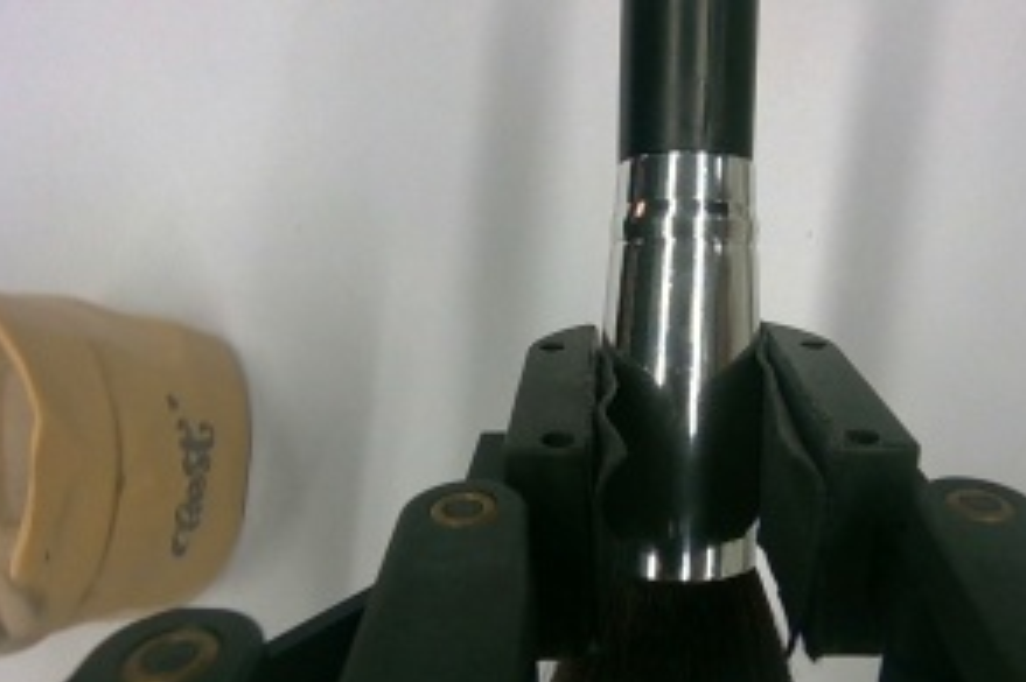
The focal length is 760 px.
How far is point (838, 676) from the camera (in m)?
0.209
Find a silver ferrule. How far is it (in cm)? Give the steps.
Location: (681, 274)
Edge pixels: (682, 152), (682, 578)
Size in pixels = 578 - 152 = 426 px
Physical size ≈ 4.9 cm
Depth = focal length * physical size / size in pixels = 760 * 4.9 / 426 = 8.7 cm
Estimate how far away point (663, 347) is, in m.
0.085
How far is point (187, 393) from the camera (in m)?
0.180
